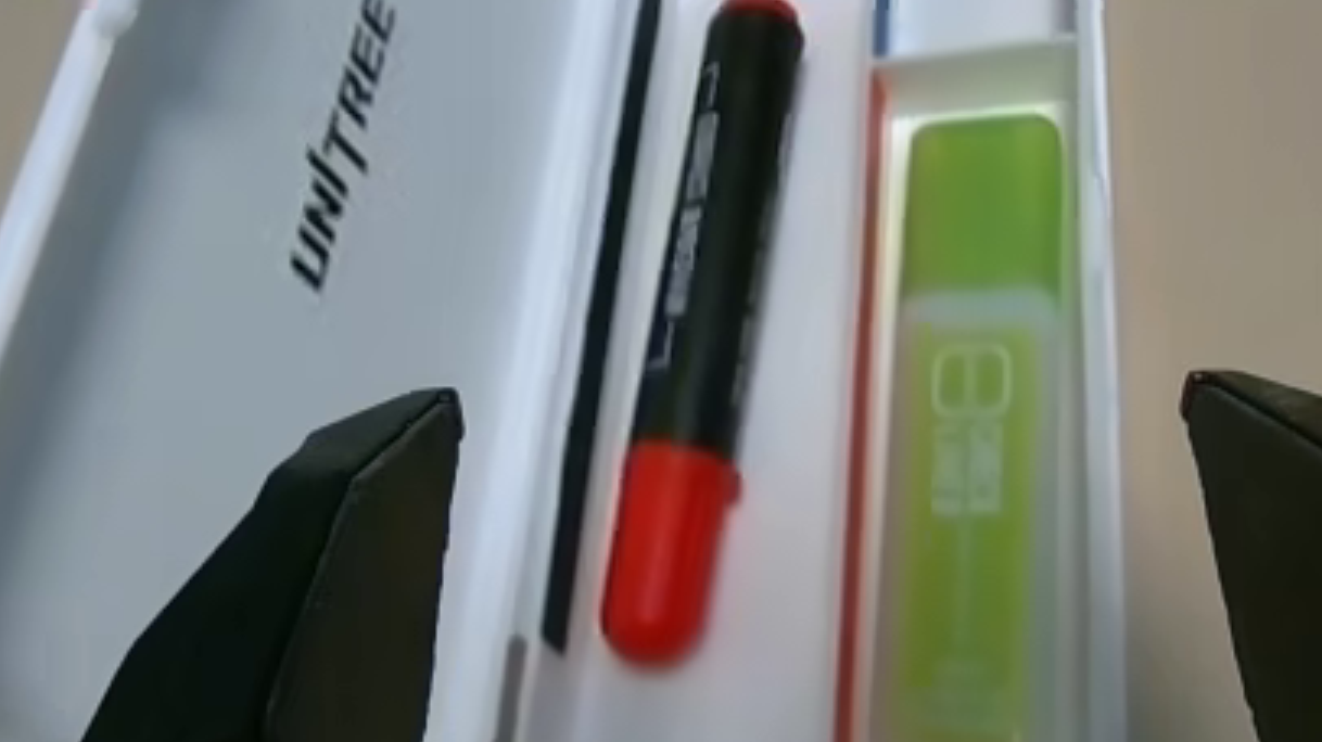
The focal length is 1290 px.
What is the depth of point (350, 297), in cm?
18.6
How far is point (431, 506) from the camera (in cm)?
11.7
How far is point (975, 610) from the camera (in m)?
0.186
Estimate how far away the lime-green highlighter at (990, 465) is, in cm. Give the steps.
Physical size ≈ 2.5 cm
Edges: (890, 463), (1059, 468)
Size in the image = √((1059 - 890)² + (468 - 463)²) = 169 px
Distance = focal length × physical size / size in the image = 1290 × 2.5 / 169 = 19.1 cm
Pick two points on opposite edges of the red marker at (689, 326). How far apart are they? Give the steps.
Physical size ≈ 1.7 cm
Edges: (653, 321), (752, 336)
Size in the image = √((752 - 653)² + (336 - 321)²) = 100 px
